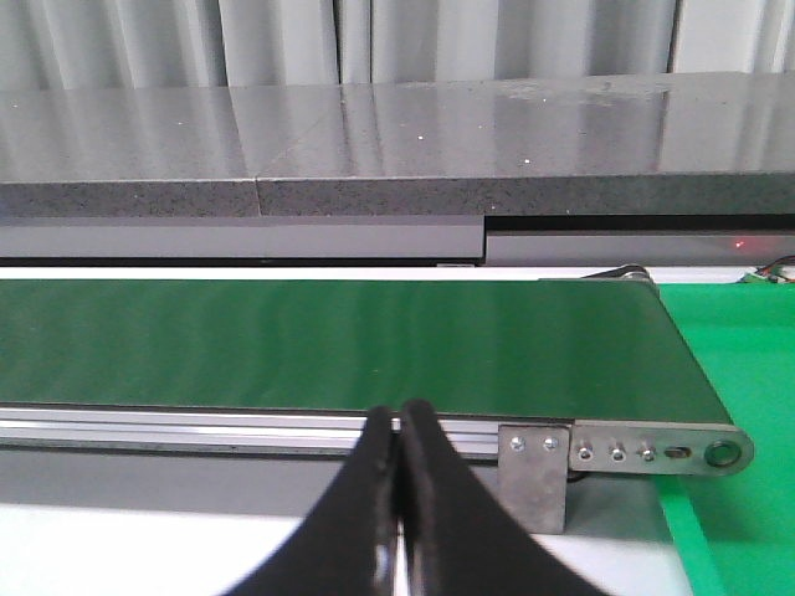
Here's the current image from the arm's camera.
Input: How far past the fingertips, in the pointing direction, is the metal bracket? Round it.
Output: 6 inches
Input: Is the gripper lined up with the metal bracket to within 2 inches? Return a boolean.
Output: false
